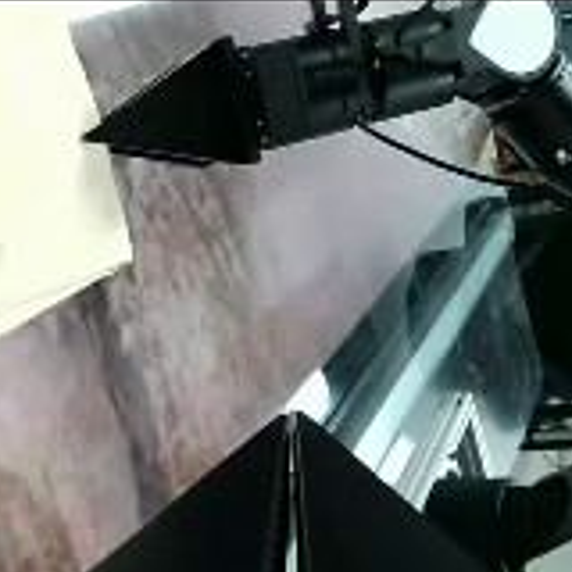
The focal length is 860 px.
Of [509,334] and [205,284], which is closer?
[205,284]

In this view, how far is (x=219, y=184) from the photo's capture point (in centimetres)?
60.3

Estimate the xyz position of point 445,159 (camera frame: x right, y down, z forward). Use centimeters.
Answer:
(18.7, -14.9, 101.3)

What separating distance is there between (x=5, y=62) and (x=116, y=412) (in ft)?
0.649

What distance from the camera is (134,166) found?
524 millimetres

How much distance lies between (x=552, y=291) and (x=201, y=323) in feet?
4.207

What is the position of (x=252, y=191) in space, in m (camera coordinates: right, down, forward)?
(-0.025, -0.070, 0.639)

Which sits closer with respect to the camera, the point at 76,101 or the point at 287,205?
the point at 76,101

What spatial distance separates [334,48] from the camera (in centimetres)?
48.8

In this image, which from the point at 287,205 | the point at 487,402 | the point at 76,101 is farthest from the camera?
the point at 487,402

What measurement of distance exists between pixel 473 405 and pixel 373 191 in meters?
0.286

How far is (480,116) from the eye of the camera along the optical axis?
1141mm

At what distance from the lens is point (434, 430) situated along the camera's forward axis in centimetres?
88.6

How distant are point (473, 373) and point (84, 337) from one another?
0.642 meters

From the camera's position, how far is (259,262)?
2.098 feet

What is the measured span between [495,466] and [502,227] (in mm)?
330

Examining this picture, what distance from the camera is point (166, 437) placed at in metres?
0.528

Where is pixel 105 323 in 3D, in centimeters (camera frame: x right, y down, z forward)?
(-10.3, 2.1, 48.8)

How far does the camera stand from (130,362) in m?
0.504

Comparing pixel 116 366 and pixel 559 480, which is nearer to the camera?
pixel 116 366

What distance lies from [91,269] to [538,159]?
28.4 centimetres

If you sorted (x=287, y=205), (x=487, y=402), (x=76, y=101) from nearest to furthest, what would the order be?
(x=76, y=101), (x=287, y=205), (x=487, y=402)

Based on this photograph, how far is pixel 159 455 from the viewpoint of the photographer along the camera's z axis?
520mm
